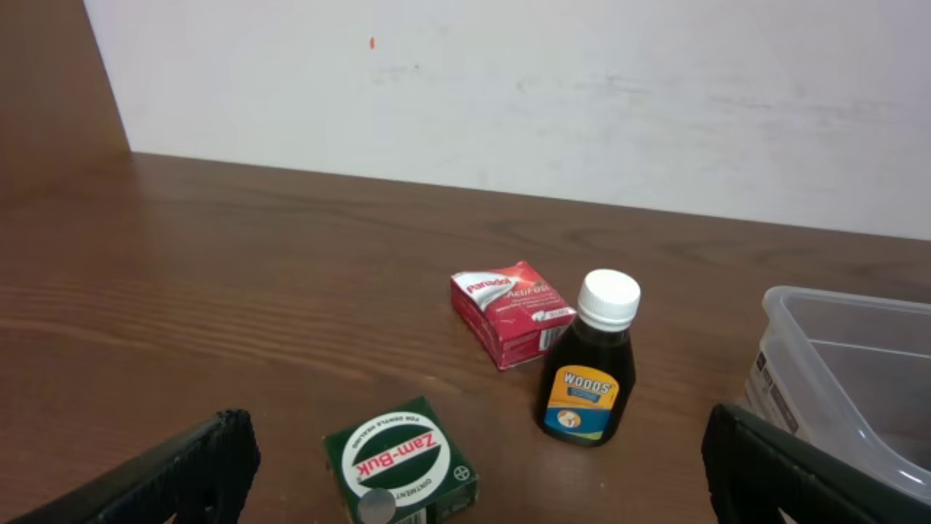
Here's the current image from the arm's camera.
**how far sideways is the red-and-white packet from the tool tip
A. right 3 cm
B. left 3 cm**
A.

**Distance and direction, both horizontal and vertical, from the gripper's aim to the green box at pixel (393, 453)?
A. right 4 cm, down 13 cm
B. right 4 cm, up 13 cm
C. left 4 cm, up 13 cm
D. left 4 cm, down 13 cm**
D.

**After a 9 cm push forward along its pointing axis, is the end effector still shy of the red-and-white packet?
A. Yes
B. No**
A.

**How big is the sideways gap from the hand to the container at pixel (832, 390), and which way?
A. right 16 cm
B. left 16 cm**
A.

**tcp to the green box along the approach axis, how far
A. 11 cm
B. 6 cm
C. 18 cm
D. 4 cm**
A.

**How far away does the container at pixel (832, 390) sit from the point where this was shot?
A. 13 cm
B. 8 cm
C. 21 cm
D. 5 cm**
C.

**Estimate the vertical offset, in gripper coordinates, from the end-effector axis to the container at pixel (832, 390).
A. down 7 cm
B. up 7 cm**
A.

